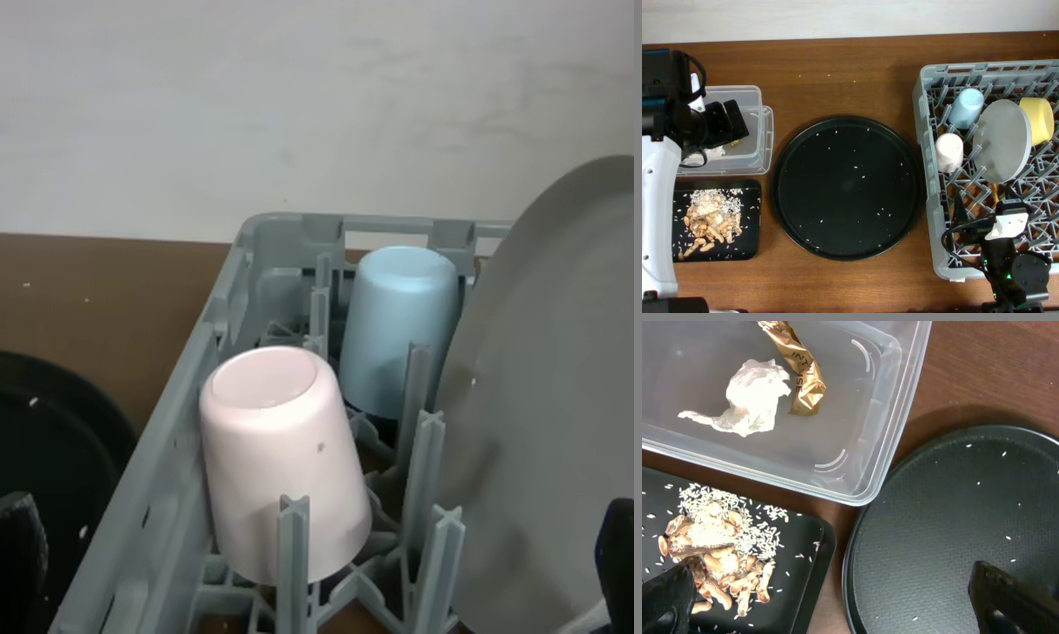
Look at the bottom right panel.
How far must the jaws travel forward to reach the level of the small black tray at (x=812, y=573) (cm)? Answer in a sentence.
Depth-wise, along the approach, the small black tray at (x=812, y=573) lies in front of the fingers by 18.1 centimetres.
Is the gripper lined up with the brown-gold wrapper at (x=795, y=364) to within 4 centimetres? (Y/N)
N
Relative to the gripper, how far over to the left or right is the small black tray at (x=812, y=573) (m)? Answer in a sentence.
Taken left-right from the claw, the small black tray at (x=812, y=573) is located 0.026 metres left.
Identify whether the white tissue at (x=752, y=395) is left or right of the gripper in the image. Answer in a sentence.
Compared with the jaws, the white tissue at (x=752, y=395) is off to the left.
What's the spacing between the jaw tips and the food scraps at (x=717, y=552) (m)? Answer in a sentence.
The Euclidean distance from the gripper fingertips to the food scraps at (x=717, y=552) is 0.259 metres.
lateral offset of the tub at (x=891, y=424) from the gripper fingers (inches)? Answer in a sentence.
The left-right offset of the tub at (x=891, y=424) with respect to the end effector is 1.8 inches right.
